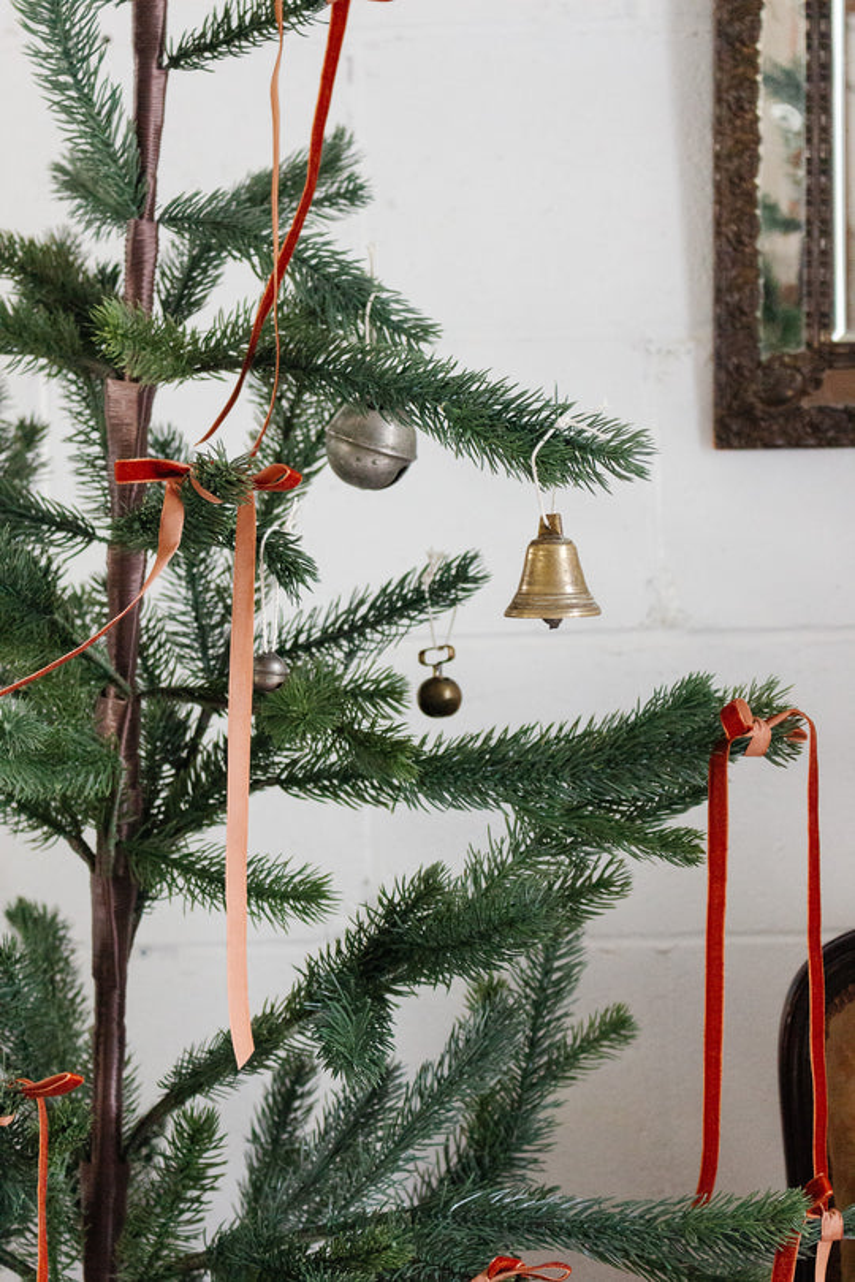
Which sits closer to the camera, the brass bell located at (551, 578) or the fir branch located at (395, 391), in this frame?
The fir branch.
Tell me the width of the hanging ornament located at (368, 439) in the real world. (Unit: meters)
Around 0.046 m.
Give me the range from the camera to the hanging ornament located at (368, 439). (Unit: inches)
Around 36.2 in.
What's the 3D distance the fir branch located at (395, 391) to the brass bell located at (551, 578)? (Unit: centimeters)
Around 17.5 cm.
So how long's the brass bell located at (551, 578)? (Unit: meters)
Around 0.063 m.
